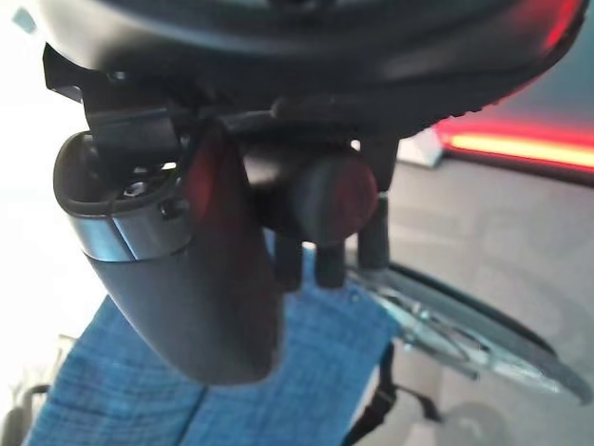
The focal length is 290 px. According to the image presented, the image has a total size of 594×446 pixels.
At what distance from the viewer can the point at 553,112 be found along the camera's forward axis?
0.548 m

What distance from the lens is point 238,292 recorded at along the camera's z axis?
7.3 cm

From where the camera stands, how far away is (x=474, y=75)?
5.4cm

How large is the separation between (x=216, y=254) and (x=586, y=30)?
58.5 centimetres

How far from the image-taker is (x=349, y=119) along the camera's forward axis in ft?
0.206

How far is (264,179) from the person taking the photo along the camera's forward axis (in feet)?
0.263

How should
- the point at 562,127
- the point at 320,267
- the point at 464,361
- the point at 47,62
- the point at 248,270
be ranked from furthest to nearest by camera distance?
the point at 562,127
the point at 464,361
the point at 320,267
the point at 248,270
the point at 47,62

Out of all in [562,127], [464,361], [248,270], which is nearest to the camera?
[248,270]

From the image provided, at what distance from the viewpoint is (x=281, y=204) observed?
0.259 feet

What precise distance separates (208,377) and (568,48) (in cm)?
11.8

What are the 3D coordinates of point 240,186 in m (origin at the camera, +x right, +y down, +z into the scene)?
(-0.014, -0.009, 0.072)

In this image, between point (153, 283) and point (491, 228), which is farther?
point (491, 228)

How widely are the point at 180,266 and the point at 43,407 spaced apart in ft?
0.563

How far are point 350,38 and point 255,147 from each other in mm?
44

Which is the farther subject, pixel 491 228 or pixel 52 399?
pixel 491 228

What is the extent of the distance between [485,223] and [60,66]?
800 mm

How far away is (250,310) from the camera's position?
3.10 inches

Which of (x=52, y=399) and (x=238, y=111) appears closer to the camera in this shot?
(x=238, y=111)

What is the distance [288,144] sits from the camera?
3.12 inches

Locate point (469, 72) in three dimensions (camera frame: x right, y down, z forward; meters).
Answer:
(0.031, -0.027, 0.053)

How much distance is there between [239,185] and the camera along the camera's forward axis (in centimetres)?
7.1

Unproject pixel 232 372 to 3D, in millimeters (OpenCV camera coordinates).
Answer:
(-20, 45, 85)

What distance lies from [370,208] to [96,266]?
0.070 meters
